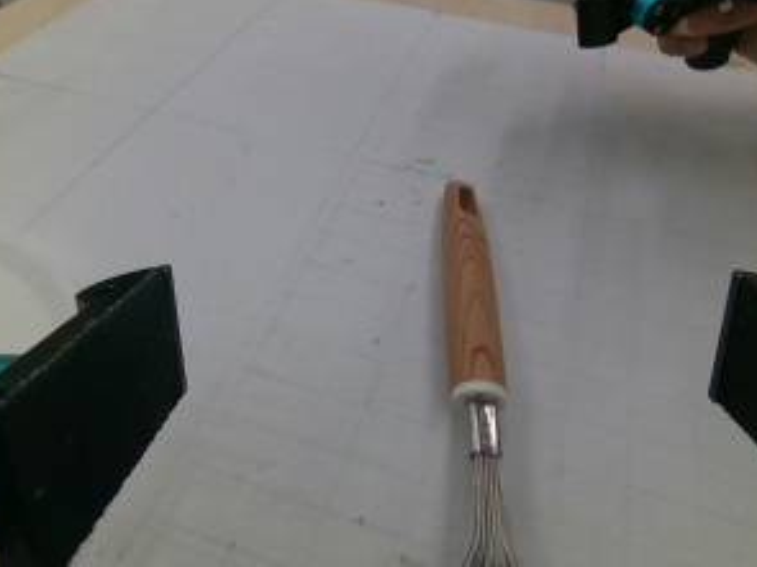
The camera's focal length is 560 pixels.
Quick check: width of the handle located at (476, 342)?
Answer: 19 millimetres
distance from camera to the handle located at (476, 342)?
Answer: 201 millimetres
